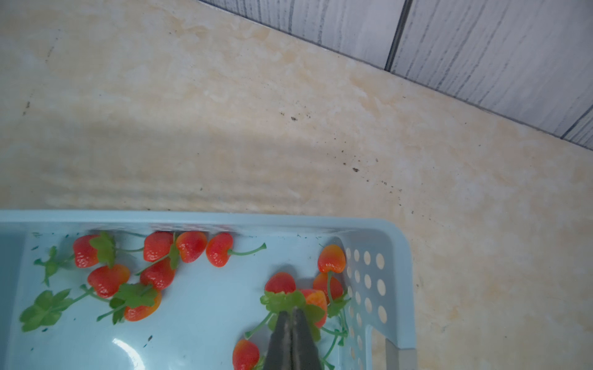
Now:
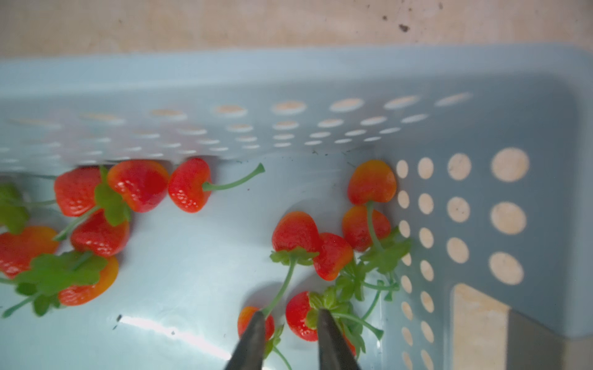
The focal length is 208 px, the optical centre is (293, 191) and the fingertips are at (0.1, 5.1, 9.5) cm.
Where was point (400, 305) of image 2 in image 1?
[348, 349]
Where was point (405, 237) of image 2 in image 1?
[349, 297]
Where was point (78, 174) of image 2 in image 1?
[158, 236]
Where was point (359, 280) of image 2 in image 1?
[318, 325]
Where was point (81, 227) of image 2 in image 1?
[150, 268]
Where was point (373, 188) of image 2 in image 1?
[332, 262]
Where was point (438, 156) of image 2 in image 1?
[360, 250]
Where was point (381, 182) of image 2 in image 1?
[337, 259]
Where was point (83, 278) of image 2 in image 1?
[146, 302]
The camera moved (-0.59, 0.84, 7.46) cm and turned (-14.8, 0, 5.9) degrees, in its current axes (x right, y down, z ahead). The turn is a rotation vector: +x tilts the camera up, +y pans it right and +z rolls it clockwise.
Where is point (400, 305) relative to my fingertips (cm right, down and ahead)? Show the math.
Match in image 1: (348, 349)
Lens distortion: small
With the camera's turn undone = (348, 349) rotated by (14.8, 0, -5.9) degrees = (352, 272)
Disparity in x = 352 - 400 = -48 px
Pixels from centre = 352 - 293 = 59 px
Depth = (focal length × move right - pixels from centre × move ahead) / disparity = (208 × (-0.59) - 59 × 7.46) / (-48) = (-122.72 - 440.14) / (-48) = -562.86 / (-48) = 11.7 cm
Right of the camera ≈ 6.0 cm
Down from the camera ≈ 6.0 cm
From the fingertips = (right, down, depth) - fingertips = (6.0, 6.0, 11.7) - (0.1, 5.1, 9.5) = (5.9, 0.9, 2.2) cm
If I closed now, would that point be between the fingertips? no
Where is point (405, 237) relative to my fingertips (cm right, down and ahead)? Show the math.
Match in image 1: (349, 297)
Lens distortion: small
With the camera's turn undone = (349, 297) rotated by (14.8, 0, -5.9) degrees = (351, 231)
Disparity in x = 351 - 405 = -54 px
Pixels from centre = 351 - 293 = 58 px
Depth = (focal length × move right - pixels from centre × move ahead) / disparity = (208 × (-0.59) - 58 × 7.46) / (-54) = (-122.72 - 432.68) / (-54) = -555.4 / (-54) = 10.3 cm
Right of the camera ≈ 5.6 cm
Down from the camera ≈ 2.1 cm
From the fingertips = (right, down, depth) - fingertips = (5.6, 2.1, 10.3) - (0.1, 5.1, 9.5) = (5.5, -3.0, 0.8) cm
If I closed now, would that point be between the fingertips? no
